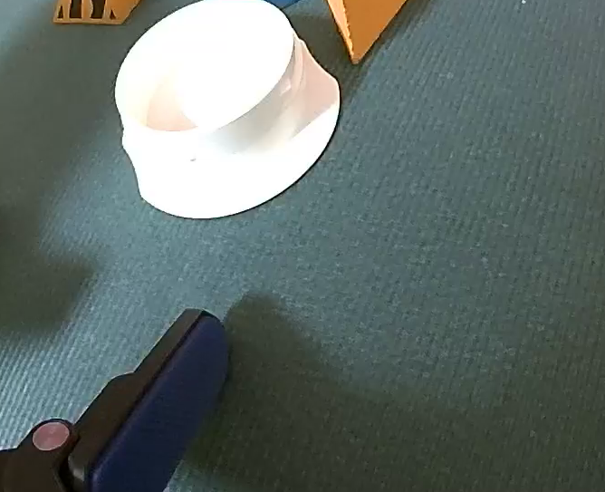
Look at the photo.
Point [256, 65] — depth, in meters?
0.136 m or so.

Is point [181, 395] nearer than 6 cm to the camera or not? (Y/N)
N

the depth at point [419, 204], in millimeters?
Approximately 131 mm.

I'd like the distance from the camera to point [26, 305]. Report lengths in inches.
Its depth is about 5.7 in.

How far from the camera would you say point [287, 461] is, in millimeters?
112 mm from the camera.

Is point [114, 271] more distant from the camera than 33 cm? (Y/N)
N

